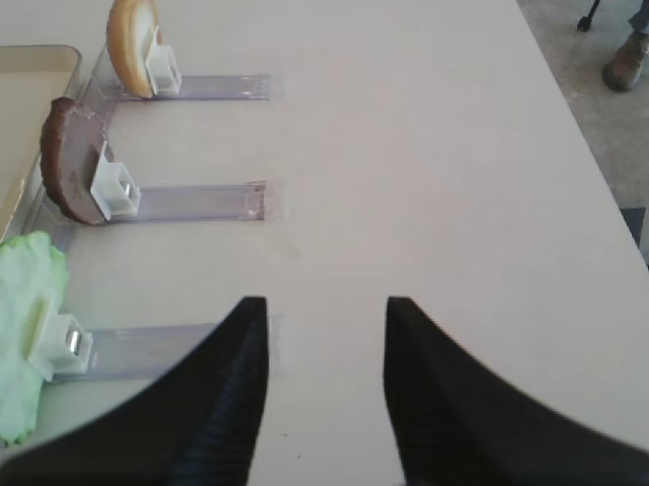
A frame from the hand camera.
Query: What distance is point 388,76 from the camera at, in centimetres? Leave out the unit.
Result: 50.5
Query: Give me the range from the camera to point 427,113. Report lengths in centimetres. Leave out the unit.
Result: 47.1
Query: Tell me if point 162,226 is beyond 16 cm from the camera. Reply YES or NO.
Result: YES
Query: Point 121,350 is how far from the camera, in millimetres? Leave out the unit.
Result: 332
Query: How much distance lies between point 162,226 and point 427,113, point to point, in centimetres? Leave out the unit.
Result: 26.1
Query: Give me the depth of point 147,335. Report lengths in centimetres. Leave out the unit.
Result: 33.8
